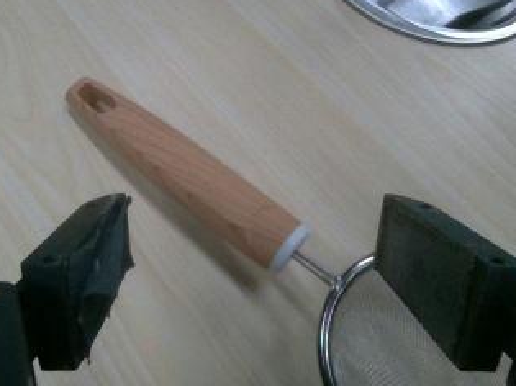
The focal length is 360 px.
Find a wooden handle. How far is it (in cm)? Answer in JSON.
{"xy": [246, 218], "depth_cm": 12.4}
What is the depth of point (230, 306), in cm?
13.5
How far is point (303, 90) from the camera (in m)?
0.180
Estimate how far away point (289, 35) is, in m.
0.195
